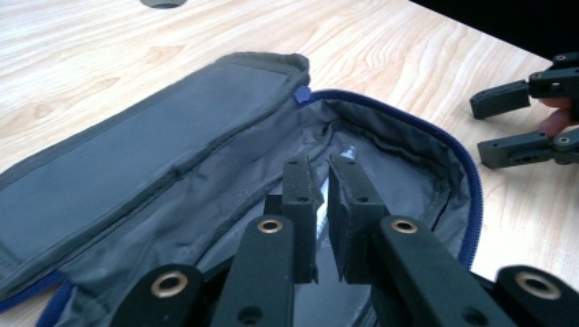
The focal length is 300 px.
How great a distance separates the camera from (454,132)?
248 millimetres

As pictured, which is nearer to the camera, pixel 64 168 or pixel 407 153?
pixel 64 168

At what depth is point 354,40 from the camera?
320mm

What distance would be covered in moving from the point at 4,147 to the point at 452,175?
0.280 metres

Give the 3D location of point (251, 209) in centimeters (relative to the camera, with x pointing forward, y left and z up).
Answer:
(16.9, 2.2, -2.6)

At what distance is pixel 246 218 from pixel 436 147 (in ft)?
0.388

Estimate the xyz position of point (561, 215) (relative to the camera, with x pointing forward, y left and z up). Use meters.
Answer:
(0.208, -0.193, -0.037)

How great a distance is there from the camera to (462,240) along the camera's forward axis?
0.137m

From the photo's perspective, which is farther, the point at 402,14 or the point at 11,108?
the point at 402,14

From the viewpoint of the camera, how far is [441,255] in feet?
0.201

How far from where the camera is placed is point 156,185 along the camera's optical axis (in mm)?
141

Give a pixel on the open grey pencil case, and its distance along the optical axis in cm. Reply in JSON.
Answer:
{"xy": [204, 157], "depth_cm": 15.6}

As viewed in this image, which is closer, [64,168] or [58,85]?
[64,168]

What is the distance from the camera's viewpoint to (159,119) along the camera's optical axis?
190 mm

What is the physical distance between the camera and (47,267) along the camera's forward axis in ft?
0.390

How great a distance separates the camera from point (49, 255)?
0.119m

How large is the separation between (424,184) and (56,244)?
0.190 metres

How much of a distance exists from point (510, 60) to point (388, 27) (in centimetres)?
14.0
